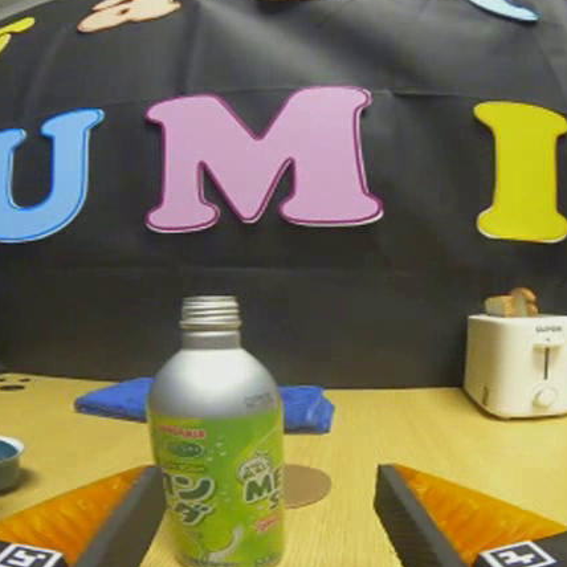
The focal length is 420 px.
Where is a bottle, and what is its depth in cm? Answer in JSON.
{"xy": [211, 412], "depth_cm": 18.0}
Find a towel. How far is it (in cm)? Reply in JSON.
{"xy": [117, 403], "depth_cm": 56.0}
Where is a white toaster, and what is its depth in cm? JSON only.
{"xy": [523, 350], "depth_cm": 44.5}
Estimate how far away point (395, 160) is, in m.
0.583
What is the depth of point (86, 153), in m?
0.623
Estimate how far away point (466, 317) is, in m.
0.635
